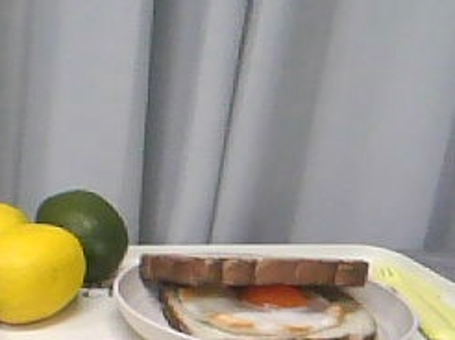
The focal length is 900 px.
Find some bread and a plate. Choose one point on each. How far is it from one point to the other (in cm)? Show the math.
Bread: at (185, 270), depth ≈ 57.2 cm
Plate: at (391, 309), depth ≈ 61.7 cm
Gap across the image ≈ 14.3 cm
Depth gap = 61.7 − 57.2 = 4.5 cm
Straight-line distance = √(gap across the image² + depth gap²) = √(14.3² + 4.5²) = 15.0 cm
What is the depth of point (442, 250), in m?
0.84
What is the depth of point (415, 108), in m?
0.84
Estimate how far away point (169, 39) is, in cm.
76.4
